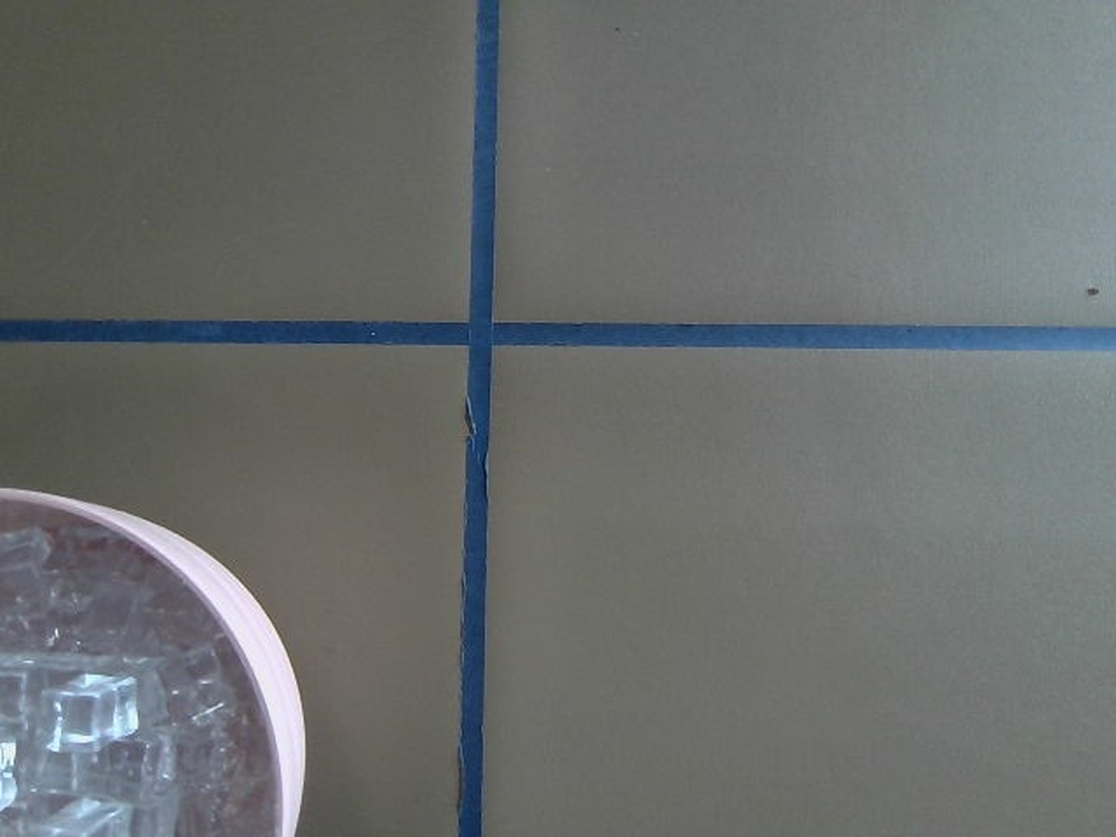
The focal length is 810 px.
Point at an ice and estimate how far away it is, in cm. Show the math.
Location: (91, 710)
Opposite edges: (42, 713), (136, 713)
Apparent span = 136 - 42 = 94 px
True span ≈ 3.5 cm
Distance = focal length × true span / apparent span = 810 × 3.5 / 94 = 30.2 cm
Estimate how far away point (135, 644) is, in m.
0.30
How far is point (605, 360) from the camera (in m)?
0.35
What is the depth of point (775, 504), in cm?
34.7
